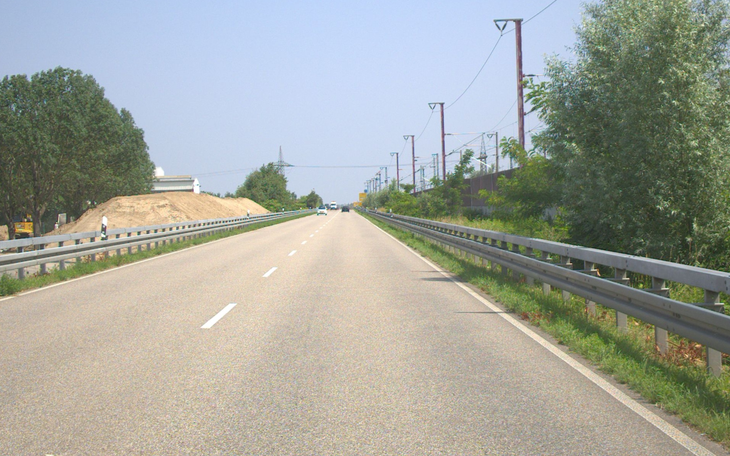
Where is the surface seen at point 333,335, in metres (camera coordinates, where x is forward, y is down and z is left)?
(15.08, 1.22, 0.36)

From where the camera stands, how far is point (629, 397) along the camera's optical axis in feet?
34.0

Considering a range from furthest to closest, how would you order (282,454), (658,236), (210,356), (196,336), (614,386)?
(658,236), (196,336), (210,356), (614,386), (282,454)

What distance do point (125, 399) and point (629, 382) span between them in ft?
13.8

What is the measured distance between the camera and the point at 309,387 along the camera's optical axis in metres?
10.8

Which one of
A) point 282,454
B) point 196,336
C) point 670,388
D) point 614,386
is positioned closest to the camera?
point 282,454

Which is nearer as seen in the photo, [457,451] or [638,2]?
[457,451]

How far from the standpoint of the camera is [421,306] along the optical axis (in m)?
19.1

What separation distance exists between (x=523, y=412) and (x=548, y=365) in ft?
9.10

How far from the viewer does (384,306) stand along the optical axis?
19091 mm

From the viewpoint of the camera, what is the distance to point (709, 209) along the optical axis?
2414cm

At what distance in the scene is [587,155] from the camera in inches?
961

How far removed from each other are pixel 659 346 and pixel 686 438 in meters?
5.25

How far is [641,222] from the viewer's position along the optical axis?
2418 centimetres

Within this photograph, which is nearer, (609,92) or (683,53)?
(683,53)

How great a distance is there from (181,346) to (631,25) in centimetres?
1433

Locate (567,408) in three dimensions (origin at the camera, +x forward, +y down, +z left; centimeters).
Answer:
(982, 133, -150)

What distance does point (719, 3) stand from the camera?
23558 mm

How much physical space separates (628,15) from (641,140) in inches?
114

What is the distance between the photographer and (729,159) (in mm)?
23213

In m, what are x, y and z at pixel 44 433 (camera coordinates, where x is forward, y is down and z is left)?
(8.78, 1.35, 2.13)

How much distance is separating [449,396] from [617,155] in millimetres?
16099
